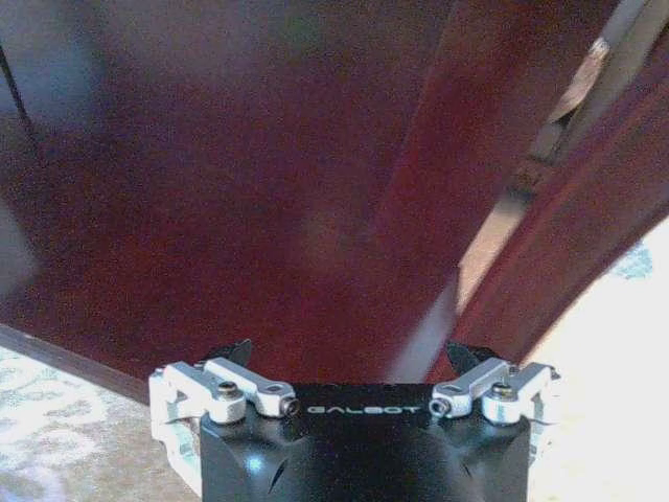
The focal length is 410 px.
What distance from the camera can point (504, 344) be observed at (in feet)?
1.252

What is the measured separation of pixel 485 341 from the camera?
1.257 feet

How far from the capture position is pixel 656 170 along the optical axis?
0.244m
